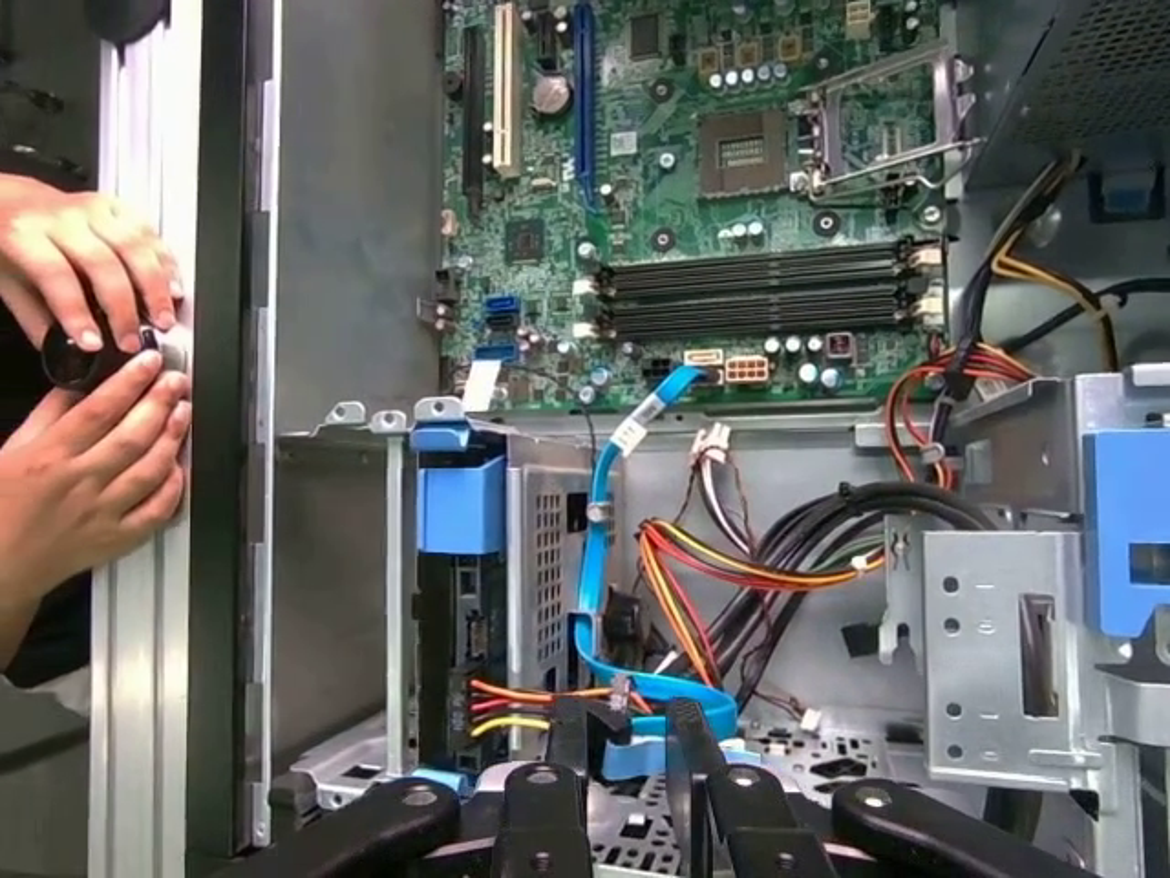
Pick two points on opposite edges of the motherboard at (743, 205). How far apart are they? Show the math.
Real size ≈ 24.6 cm
Edge pixels: (445, 205), (944, 205)
Size in pixels = 944 - 445 = 499 px
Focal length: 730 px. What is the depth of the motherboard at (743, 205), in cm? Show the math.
Distance from the camera = focal length · real size / size in pixels = 730 · 24.6 / 499 = 36.0 cm
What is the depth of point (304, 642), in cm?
27.7
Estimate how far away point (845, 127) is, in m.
0.329
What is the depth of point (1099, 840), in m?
0.167
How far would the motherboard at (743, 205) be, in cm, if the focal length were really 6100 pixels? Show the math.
Distance from the camera = focal length · real size / size in pixels = 6100 · 24.6 / 499 = 300.7 cm
